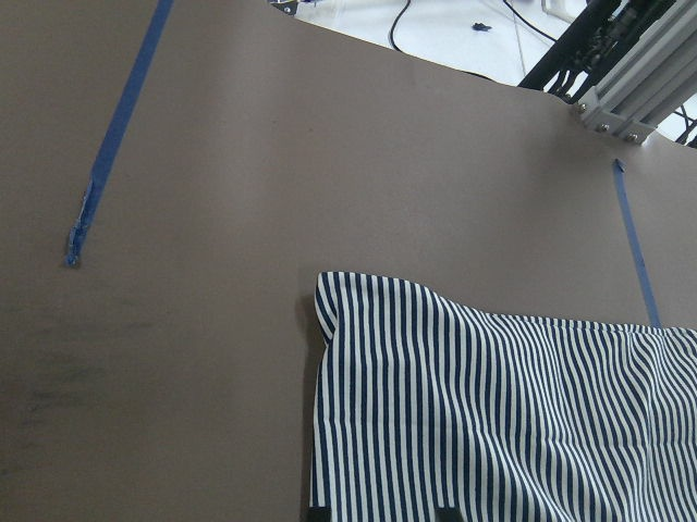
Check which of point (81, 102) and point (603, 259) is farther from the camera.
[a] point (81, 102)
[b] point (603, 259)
[b] point (603, 259)

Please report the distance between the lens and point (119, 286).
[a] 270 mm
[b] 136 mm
[a] 270 mm

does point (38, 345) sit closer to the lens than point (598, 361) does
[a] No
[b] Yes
[b] Yes

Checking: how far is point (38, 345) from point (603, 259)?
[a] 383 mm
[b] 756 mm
[a] 383 mm

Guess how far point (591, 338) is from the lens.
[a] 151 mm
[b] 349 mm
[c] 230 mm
[b] 349 mm

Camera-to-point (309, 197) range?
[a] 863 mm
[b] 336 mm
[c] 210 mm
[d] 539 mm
[b] 336 mm

